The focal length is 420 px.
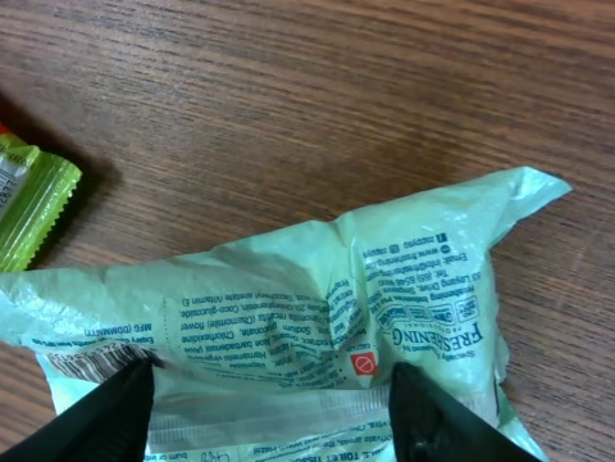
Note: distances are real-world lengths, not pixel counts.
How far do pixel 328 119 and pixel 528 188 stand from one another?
4.9 centimetres

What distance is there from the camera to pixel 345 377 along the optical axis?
0.306ft

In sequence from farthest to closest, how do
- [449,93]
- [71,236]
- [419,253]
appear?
[71,236] → [449,93] → [419,253]

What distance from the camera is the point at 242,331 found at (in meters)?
0.086

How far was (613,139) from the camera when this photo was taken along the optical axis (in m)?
0.100

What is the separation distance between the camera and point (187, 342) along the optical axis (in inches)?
3.33

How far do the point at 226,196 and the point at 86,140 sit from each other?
0.154 feet

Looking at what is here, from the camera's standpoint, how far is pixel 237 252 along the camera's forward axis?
3.89 inches

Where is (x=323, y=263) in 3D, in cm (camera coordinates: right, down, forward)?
(0.3, 0.7, 9.3)

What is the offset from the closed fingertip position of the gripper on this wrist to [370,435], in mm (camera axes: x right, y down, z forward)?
(23, 14, 5)

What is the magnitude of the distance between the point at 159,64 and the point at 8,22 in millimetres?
51

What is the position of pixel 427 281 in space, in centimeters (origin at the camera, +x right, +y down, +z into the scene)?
(2.3, 1.0, 8.1)

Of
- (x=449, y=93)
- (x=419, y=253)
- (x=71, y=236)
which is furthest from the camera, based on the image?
(x=71, y=236)

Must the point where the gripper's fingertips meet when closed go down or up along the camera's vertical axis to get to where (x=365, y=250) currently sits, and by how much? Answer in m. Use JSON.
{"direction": "up", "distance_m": 0.031}

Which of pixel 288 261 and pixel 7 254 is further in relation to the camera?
pixel 7 254

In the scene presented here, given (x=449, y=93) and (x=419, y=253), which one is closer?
(x=419, y=253)

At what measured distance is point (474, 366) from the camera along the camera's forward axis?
0.281 feet

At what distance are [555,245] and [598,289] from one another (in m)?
0.015

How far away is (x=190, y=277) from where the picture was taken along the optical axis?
87mm

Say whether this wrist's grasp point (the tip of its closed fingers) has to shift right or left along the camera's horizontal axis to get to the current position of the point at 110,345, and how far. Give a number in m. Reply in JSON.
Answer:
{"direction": "left", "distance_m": 0.033}

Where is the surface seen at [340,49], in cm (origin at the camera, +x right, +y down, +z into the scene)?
(0.8, -4.5, 10.4)

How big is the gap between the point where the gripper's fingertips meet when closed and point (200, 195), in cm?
5.5

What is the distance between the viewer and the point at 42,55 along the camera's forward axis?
0.116 meters

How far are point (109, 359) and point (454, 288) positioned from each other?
0.073 m

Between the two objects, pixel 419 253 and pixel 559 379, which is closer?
pixel 419 253

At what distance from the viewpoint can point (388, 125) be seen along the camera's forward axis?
106mm

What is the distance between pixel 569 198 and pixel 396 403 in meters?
0.063
